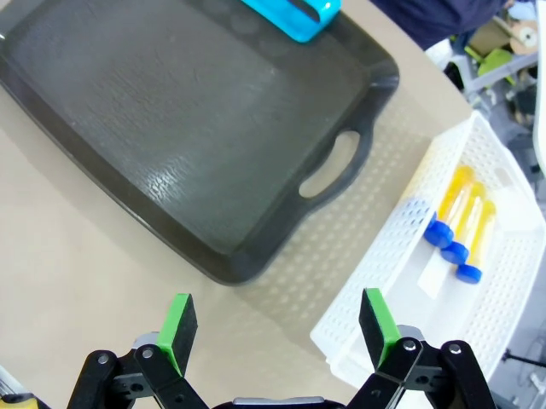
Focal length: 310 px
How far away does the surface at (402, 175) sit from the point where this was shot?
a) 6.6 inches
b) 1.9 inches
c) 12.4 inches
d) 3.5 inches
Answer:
c)
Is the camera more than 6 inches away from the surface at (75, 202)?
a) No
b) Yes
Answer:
b)
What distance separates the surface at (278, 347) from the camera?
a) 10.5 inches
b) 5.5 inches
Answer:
a)
